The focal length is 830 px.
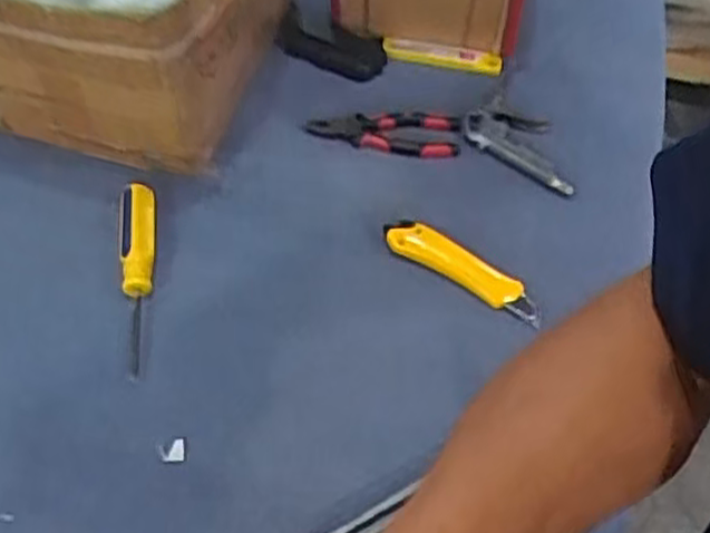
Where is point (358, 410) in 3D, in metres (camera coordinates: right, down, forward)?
(0.003, 0.116, 0.671)

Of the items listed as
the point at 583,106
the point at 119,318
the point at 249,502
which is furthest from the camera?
the point at 583,106

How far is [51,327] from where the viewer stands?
2.348ft

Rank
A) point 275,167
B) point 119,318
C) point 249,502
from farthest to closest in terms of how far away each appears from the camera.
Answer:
point 275,167, point 119,318, point 249,502

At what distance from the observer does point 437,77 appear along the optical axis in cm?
86.6

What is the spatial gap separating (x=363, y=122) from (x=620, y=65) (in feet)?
1.188

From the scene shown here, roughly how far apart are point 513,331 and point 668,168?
0.368 metres

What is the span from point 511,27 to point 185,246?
1.358 feet

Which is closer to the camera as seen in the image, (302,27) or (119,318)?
(119,318)

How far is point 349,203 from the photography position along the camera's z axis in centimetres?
78.5

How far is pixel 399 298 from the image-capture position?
73.6 centimetres

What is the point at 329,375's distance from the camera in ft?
2.280

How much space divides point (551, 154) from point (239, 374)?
37.4 centimetres

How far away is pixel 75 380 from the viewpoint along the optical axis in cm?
69.4

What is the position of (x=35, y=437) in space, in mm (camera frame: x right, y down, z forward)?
(-249, 133, 665)

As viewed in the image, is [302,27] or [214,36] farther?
[302,27]

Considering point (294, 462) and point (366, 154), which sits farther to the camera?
point (366, 154)

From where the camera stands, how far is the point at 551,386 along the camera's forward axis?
0.344 m

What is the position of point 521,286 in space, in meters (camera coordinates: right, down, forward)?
(0.148, 0.017, 0.737)

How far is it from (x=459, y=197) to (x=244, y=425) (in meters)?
0.290

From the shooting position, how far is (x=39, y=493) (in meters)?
0.643

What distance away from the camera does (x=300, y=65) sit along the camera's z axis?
2.931ft

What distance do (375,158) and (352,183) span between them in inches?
1.55
